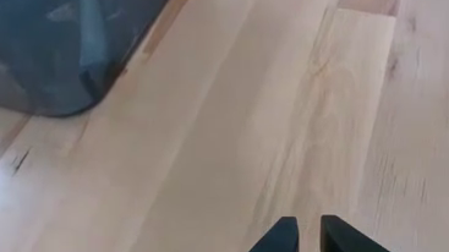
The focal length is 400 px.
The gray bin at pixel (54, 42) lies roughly 5.9 inches from the fingertips.
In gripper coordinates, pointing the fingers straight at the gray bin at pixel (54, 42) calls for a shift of 4.4 inches to the left and 1.9 inches up.
